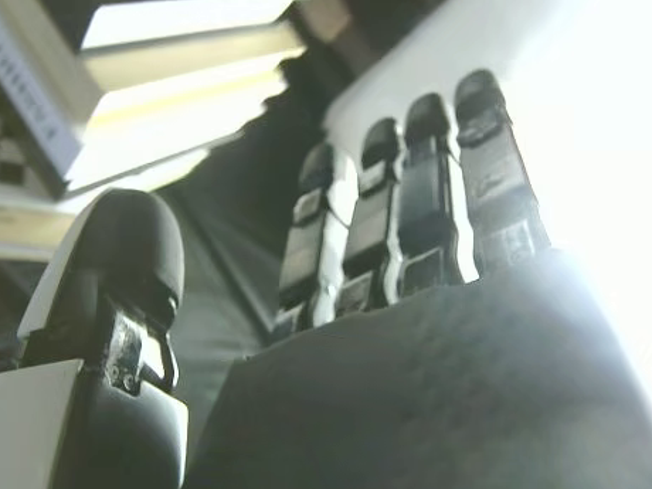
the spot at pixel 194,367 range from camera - 89cm.
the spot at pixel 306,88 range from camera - 115cm.
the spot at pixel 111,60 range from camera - 24cm.
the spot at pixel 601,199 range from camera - 70cm.
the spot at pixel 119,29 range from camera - 23cm.
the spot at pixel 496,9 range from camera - 62cm.
